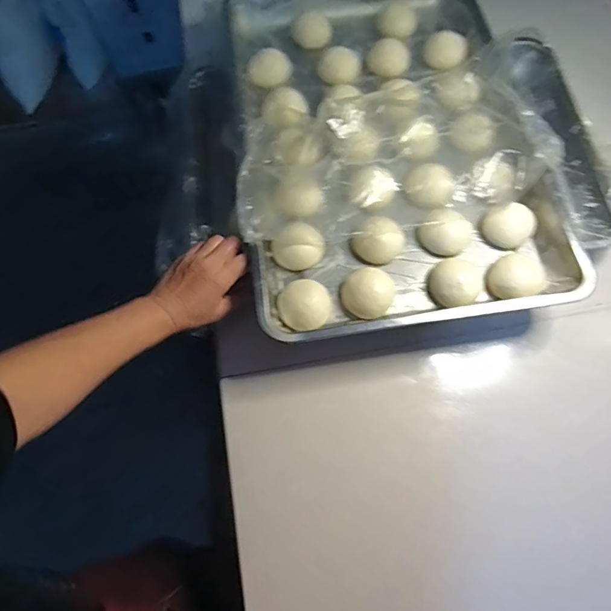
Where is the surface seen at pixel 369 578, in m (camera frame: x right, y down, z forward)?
(0.074, 0.314, 0.500)

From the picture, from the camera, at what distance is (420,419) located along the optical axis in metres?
0.54

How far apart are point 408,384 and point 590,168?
0.41m

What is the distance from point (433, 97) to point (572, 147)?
224 millimetres

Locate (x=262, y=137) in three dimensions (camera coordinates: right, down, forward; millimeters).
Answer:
(-57, -224, 580)

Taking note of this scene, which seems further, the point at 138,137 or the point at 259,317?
the point at 138,137

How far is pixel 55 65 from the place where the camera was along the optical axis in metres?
2.00

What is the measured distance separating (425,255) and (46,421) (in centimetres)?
45.4

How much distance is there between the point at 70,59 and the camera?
74.05 inches

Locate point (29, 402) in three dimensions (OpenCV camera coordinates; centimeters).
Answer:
(-22.2, 7.8, 34.9)

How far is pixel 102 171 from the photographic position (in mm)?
1857

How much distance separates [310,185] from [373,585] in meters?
0.49

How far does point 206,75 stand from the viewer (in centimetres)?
69.7

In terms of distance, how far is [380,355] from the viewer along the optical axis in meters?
0.57

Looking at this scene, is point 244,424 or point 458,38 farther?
point 458,38

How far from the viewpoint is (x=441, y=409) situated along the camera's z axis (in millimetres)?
543

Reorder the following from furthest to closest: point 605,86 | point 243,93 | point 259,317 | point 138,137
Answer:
point 138,137 → point 605,86 → point 243,93 → point 259,317

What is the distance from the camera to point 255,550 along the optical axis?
1.606ft

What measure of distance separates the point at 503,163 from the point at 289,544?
0.53 metres

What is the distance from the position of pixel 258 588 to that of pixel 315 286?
0.34m

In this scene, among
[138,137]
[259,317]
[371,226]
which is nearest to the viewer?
[259,317]

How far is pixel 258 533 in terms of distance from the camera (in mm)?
497

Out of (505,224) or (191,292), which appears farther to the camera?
(505,224)
